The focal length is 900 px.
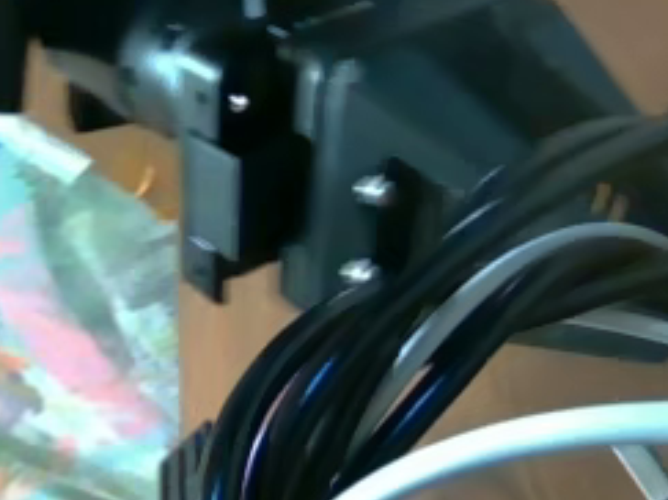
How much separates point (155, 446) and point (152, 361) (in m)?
0.156

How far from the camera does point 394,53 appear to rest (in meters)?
0.192

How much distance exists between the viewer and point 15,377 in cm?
107.0

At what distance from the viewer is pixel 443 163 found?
0.180 meters

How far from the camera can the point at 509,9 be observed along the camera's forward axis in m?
0.216

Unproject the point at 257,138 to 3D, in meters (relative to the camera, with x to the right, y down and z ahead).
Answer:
(-0.017, -0.024, 0.195)

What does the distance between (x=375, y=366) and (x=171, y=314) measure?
3.157 feet

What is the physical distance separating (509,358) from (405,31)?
28.7 centimetres

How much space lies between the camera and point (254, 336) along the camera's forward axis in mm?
670

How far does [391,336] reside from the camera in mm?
109

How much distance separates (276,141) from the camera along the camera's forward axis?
19.4 centimetres

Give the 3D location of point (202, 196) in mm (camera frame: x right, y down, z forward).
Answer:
(-30, -12, 199)

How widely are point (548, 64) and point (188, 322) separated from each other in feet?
2.003

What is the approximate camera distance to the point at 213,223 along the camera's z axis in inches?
7.88

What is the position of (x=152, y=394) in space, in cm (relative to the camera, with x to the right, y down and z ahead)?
(-23.3, 18.5, 111.3)

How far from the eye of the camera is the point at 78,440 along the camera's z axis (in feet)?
3.759

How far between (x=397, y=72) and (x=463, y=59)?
2.0cm
